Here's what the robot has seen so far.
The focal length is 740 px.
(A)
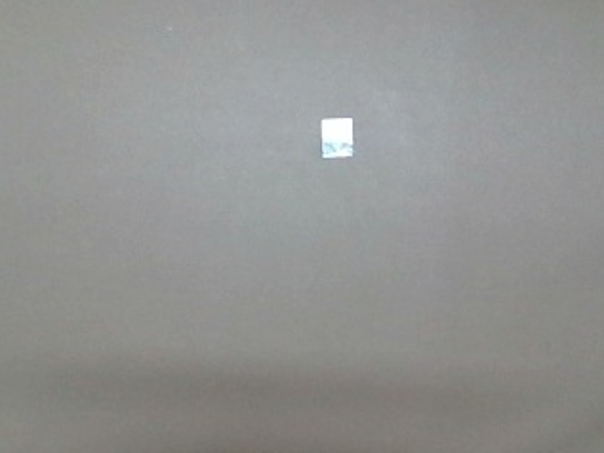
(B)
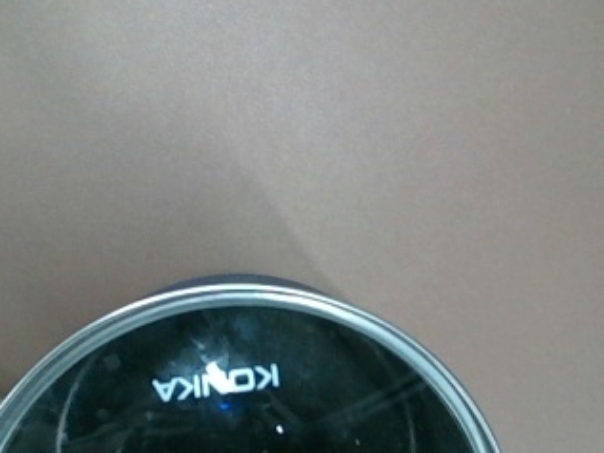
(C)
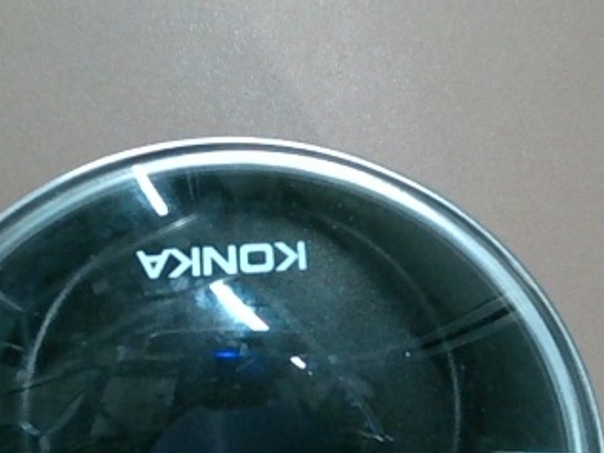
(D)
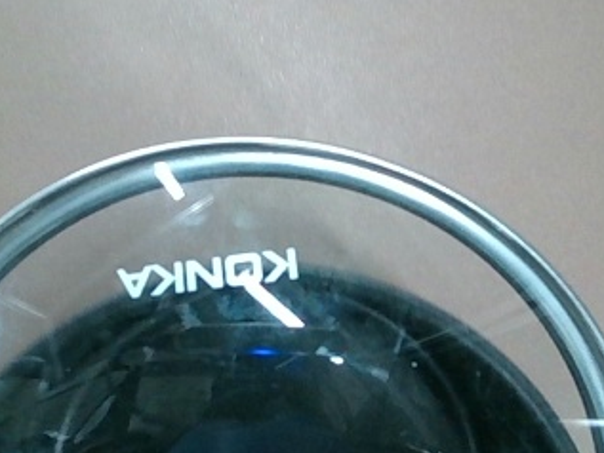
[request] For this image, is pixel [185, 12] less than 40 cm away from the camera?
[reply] yes
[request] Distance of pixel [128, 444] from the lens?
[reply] approx. 15.9 cm
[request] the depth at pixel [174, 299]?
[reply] approx. 16.4 cm
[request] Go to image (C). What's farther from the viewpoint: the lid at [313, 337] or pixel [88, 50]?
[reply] pixel [88, 50]
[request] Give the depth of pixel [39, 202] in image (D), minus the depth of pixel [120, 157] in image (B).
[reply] -13.5 cm
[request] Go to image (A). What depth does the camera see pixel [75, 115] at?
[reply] approx. 59.4 cm
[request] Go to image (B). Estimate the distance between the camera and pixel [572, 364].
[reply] approx. 32.0 cm
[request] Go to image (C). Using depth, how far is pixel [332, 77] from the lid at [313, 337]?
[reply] approx. 11.3 cm
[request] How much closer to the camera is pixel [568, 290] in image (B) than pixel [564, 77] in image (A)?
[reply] 27.6 cm
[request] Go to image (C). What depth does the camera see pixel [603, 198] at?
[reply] approx. 26.1 cm
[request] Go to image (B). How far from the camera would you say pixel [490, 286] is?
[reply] approx. 31.4 cm
